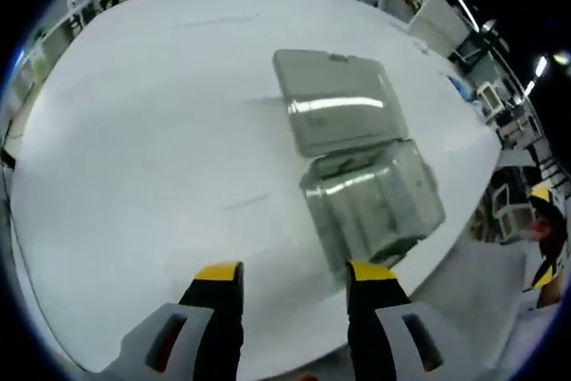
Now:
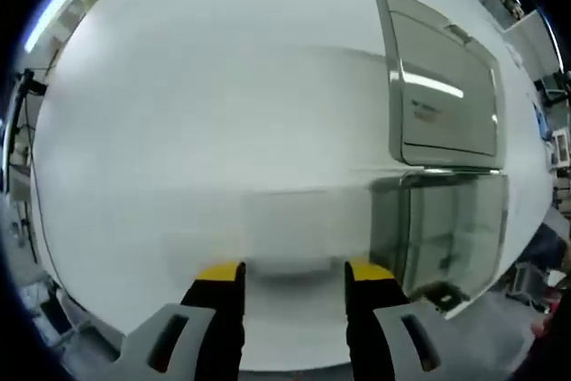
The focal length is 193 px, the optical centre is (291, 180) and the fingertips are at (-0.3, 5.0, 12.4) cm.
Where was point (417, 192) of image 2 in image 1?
[339, 178]
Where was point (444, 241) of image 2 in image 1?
[381, 208]
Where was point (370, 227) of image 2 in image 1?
[310, 213]
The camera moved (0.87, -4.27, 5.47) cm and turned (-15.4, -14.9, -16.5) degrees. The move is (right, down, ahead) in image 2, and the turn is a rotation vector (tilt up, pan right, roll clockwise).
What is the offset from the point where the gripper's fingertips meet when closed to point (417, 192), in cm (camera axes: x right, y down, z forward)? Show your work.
Same point in image 1: (339, 178)
Lens distortion: significant, but it mostly cancels in the depth
With the camera's turn undone = (339, 178) rotated by (15.4, 14.9, 16.5) degrees = (406, 146)
Disparity in y = 146 - 192 = -46 px
Pixels from centre = 146 - 180 = -34 px
Depth = (focal length * move down - pixels from centre * move ahead) / disparity = (193 * (-4.27) - (-34) * 5.47) / (-46) = (-824.11 - (-185.98)) / (-46) = -638.13 / (-46) = 13.9 cm
Right of the camera: about 10.8 cm
Down from the camera: about 1.0 cm
Offset = (right, down, depth) - fingertips = (10.8, 1.0, 13.9) - (-0.3, 5.0, 12.4) = (11.1, -4.0, 1.5) cm
Between the fingers? no
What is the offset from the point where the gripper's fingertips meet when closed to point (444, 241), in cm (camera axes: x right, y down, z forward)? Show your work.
Same point in image 1: (381, 208)
Lens distortion: too large to triangulate
Depth: about 13.7 cm
Right of the camera: about 15.0 cm
Down from the camera: about 6.0 cm
Offset = (right, down, depth) - fingertips = (15.0, 6.0, 13.7) - (-0.3, 5.0, 12.4) = (15.3, 1.0, 1.3) cm
Between the fingers? no
